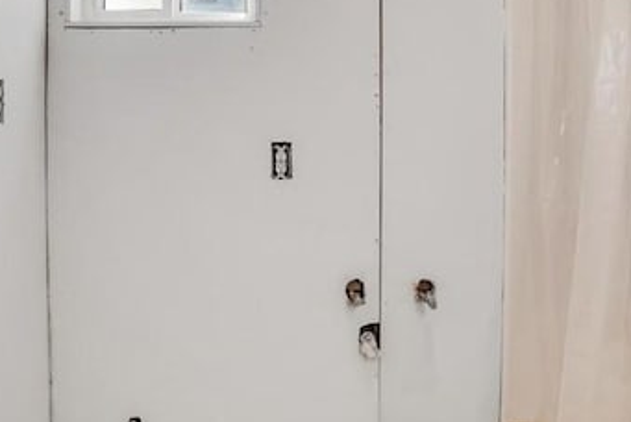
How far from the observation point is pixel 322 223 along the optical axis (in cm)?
164

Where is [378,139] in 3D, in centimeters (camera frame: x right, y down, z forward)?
(19, -22, 162)

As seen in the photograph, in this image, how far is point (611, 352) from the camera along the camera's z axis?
3.97ft

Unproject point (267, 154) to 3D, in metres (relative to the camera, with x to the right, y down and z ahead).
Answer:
(-0.15, -0.18, 1.61)

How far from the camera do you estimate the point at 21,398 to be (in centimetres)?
146

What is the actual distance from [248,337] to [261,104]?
0.71 meters

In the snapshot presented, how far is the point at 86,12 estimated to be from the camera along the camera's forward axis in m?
1.62

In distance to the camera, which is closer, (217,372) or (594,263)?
(594,263)

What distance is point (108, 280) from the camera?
5.37ft

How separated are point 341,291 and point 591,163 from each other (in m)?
0.79

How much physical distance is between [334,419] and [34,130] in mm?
1224

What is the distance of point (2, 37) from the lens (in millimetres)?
1252

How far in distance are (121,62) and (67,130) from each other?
0.85 ft

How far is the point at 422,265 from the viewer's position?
169 cm

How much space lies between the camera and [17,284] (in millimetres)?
1411

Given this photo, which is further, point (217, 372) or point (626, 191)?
point (217, 372)

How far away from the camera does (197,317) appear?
5.47 feet

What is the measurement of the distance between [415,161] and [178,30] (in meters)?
0.82

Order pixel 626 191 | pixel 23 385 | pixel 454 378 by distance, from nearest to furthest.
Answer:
pixel 626 191 → pixel 23 385 → pixel 454 378

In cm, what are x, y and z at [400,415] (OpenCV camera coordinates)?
(26, 62, 174)

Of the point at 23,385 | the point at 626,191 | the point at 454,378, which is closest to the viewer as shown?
the point at 626,191

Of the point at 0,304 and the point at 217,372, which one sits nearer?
the point at 0,304

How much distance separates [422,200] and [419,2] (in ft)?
2.00
